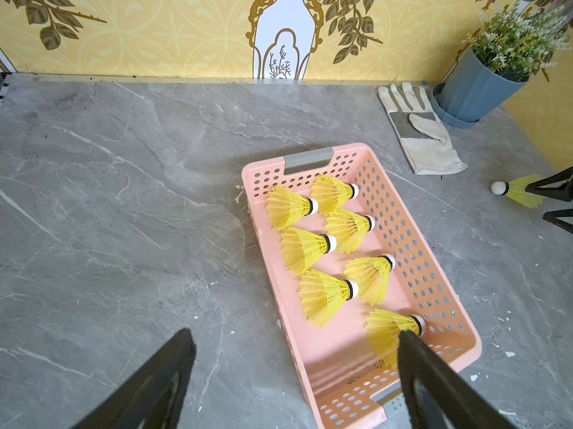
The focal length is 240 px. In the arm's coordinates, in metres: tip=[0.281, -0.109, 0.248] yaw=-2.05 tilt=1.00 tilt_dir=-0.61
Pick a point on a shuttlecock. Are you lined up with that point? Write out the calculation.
Shuttlecock: at (326, 292)
Where the gripper would land if lowered straight down: (254, 350)
Error right in the picture ≈ 0.083 m
Error up in the picture ≈ 0.059 m
Picture right, in the arm's axes = (cos(yaw), sin(yaw)) = (cos(-2.05), sin(-2.05)) = (-0.461, -0.887)
Picture up, in the arm's axes = (-sin(yaw), cos(yaw)) = (0.887, -0.461)
Move = error right × picture right + error up × picture up = 0.083 × (-0.461, -0.887) + 0.059 × (0.887, -0.461) = (0.014, -0.101) m
Goal = tip + move = (0.281, -0.109) + (0.014, -0.101) = (0.295, -0.210) m
Distance to move = √(0.014² + (-0.101)²) = 0.102 m
Lined up (within 0.02 m)? 0.102 ≥ 0.02, so no
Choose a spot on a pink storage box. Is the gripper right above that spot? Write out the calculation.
Pink storage box: at (345, 380)
Where the gripper would land if lowered straight down: (254, 350)
Error right in the picture ≈ 0.118 m
Error up in the picture ≈ -0.032 m
Picture right, in the arm's axes = (cos(yaw), sin(yaw)) = (cos(-2.05), sin(-2.05)) = (-0.461, -0.887)
Picture up, in the arm's axes = (-sin(yaw), cos(yaw)) = (0.887, -0.461)
Move = error right × picture right + error up × picture up = 0.118 × (-0.461, -0.887) + (-0.032) × (0.887, -0.461) = (-0.083, -0.090) m
Goal = tip + move = (0.281, -0.109) + (-0.083, -0.090) = (0.198, -0.199) m
Distance to move = √((-0.083)² + (-0.090)²) = 0.122 m
Lined up (within 0.02 m)? 0.122 ≥ 0.02, so no
